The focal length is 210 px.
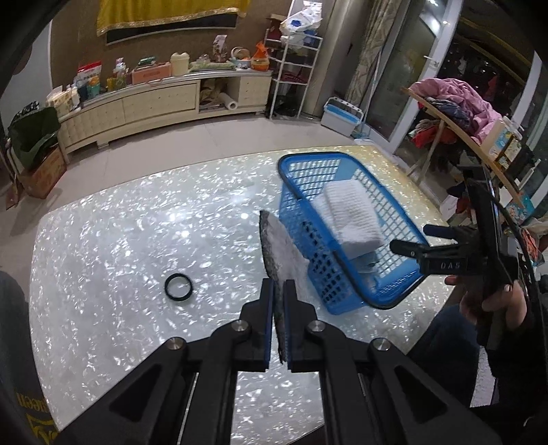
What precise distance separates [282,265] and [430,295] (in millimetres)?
432

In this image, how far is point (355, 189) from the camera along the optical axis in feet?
1.07

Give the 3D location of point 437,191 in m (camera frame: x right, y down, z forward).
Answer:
(1.555, -0.367, 1.566)

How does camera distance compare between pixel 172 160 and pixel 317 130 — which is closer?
pixel 172 160

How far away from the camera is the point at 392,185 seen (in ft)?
1.91

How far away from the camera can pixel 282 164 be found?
0.976 ft

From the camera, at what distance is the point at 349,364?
52 millimetres

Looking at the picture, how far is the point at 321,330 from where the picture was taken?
69 millimetres

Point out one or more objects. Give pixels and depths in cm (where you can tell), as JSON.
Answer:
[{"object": "clothes-laden rack", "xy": [455, 103]}, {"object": "blue plastic basket", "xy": [308, 158], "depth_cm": 33.0}, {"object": "black ring", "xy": [178, 288]}, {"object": "grey fluffy cloth", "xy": [279, 246], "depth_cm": 13.3}, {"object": "glossy pearl-patterned table", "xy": [137, 223], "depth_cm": 32.8}]

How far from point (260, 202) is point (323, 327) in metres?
0.36

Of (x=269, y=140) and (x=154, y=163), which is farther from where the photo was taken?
(x=269, y=140)

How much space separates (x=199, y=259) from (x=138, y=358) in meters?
0.19

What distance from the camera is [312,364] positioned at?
61 mm

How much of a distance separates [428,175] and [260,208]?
2.11 meters

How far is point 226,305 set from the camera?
11.24 inches

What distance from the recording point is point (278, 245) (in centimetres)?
13.4

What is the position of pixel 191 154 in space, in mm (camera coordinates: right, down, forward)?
(-505, -442, 1117)

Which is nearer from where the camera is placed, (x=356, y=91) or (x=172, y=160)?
(x=172, y=160)
